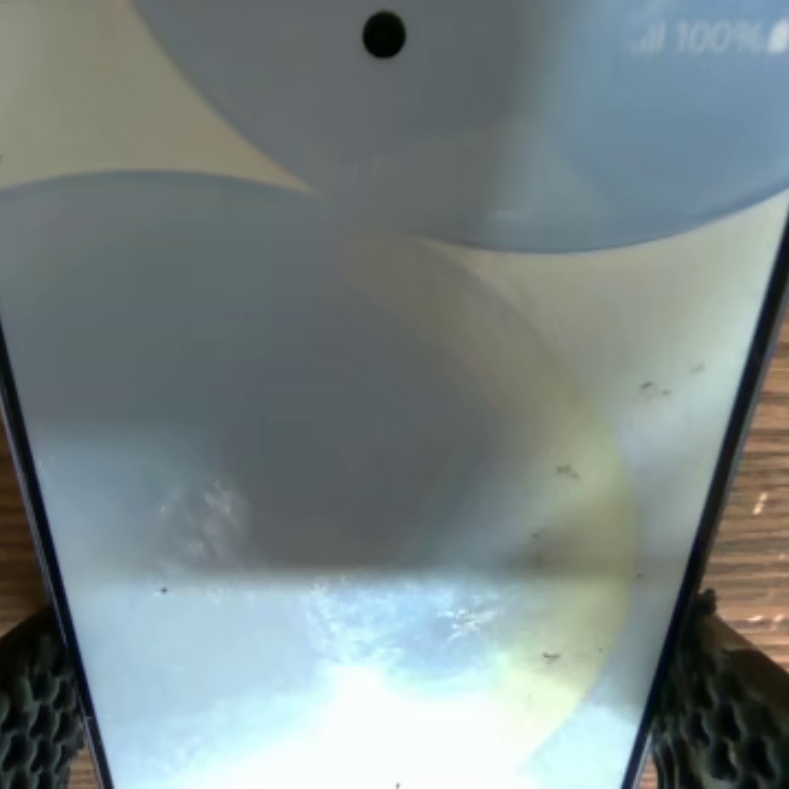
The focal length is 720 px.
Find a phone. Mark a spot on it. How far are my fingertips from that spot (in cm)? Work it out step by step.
Where the fingertips would meet: at (334, 648), depth ≈ 9.5 cm
Phone: at (386, 237), depth ≈ 6.4 cm
Forward = object depth - fingertip depth = 6.4 - 9.5 = -3.1 cm
Right of the fingertips ≈ 0.5 cm
Down from the fingertips ≈ -4.8 cm
Distance = √(forward² + right² + down²) = √((-3.1)² + 0.5² + (-4.8)²) = 5.7 cm
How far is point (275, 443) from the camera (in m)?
0.073
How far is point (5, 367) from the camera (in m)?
0.070
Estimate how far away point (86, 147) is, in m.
0.061
